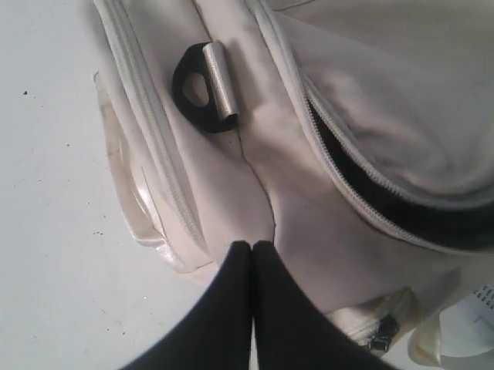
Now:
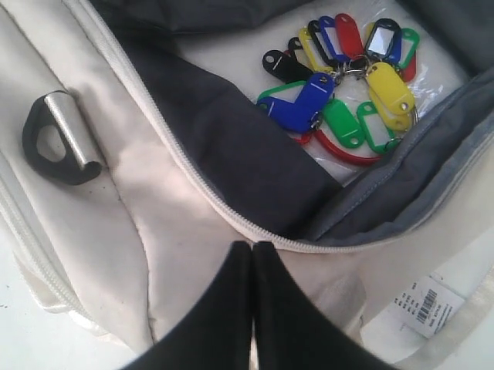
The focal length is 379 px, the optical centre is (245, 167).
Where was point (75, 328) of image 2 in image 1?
[159, 263]
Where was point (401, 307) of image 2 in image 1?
[480, 299]
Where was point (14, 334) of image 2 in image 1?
[106, 260]
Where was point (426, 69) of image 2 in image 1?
out of view
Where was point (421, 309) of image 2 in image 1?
out of view
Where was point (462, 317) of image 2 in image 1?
out of view
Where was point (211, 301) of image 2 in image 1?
on the gripper
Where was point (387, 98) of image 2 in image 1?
out of view
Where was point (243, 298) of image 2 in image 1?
on the gripper
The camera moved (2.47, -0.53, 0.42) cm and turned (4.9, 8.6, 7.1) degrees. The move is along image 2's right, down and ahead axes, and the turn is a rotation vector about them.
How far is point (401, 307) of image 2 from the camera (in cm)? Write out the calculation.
In image 1: (480, 299)
Lens distortion: small
With the camera's turn undone = (480, 299) rotated by (-4.9, -8.6, -7.1) degrees = (428, 299)
Parallax in x = 428 − 401 = 27 px
Pixels from centre = 428 − 245 = 183 px
Depth = (focal length × move right − pixels from centre × move ahead) ÷ parallax = (379 × 2.47 − 183 × 0.42) ÷ 27 = (936.13 − 76.86) ÷ 27 = 859.27 ÷ 27 = 31.8 cm
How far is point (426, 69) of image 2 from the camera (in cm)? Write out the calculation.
In image 1: out of view, so can't triangulate
Estimated depth ≈ 34.1 cm
